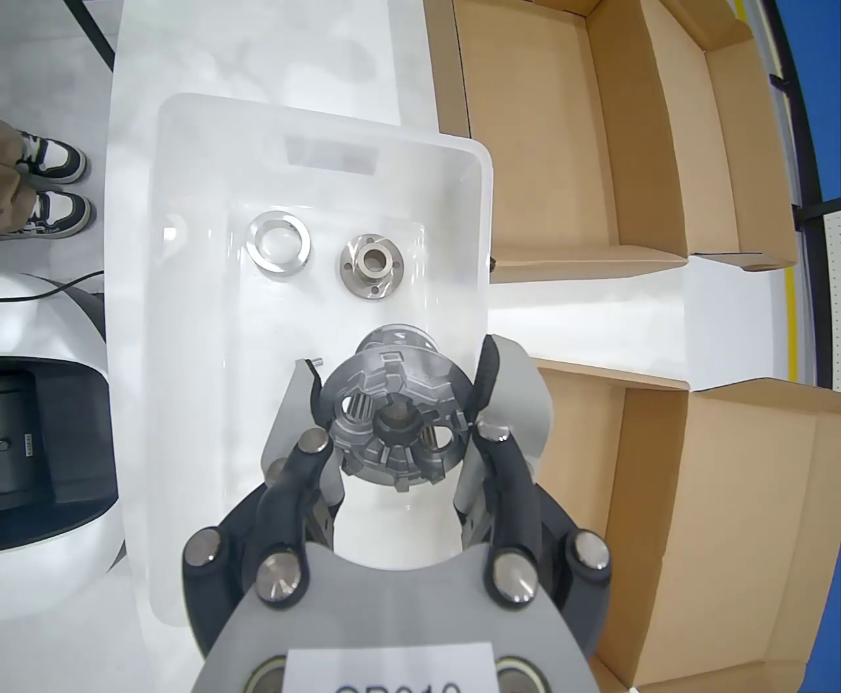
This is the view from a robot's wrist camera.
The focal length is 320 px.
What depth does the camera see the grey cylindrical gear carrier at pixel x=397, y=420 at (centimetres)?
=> It's roughly 11.6 cm from the lens.
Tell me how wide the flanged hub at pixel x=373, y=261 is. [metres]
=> That'd be about 0.057 m.
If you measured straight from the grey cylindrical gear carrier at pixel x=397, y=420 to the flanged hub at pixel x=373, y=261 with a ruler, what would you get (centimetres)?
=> I get 19.7 cm.
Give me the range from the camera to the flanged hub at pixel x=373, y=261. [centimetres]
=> The camera is 28.2 cm from the flanged hub at pixel x=373, y=261.
